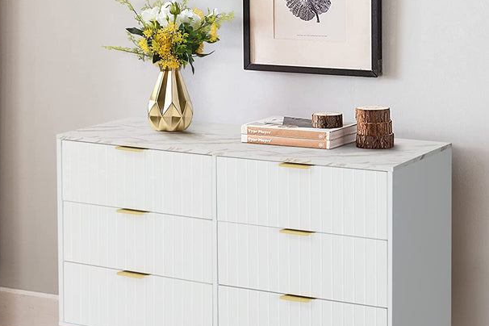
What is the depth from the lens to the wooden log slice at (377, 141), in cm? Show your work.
Opposite edges: (355, 142), (394, 141)
Actual size across the line of sight: about 10.4 cm
Apparent size = sqrt((394 - 355)^2 + (142 - 141)^2) = 39 px
Focal length: about 1660 px
Depth = focal length * actual size / apparent size = 1660 * 10.4 / 39 = 442.7 cm
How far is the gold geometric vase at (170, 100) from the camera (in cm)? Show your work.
Opposite edges: (171, 68), (170, 132)
Actual size across the line of sight: about 18.7 cm
Apparent size = sqrt((171 - 170)^2 + (132 - 68)^2) = 64 px
Depth = focal length * actual size / apparent size = 1660 * 18.7 / 64 = 485.0 cm
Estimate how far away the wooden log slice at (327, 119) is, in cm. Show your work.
Opposite edges: (311, 120), (343, 121)
Actual size across the line of sight: about 8.7 cm
Apparent size = sqrt((343 - 311)^2 + (121 - 120)^2) = 32 px
Depth = focal length * actual size / apparent size = 1660 * 8.7 / 32 = 451.3 cm
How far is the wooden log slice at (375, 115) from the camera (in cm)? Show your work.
Opposite edges: (355, 114), (390, 114)
Actual size across the line of sight: about 9.4 cm
Apparent size = 390 - 355 = 35 px
Depth = focal length * actual size / apparent size = 1660 * 9.4 / 35 = 445.8 cm
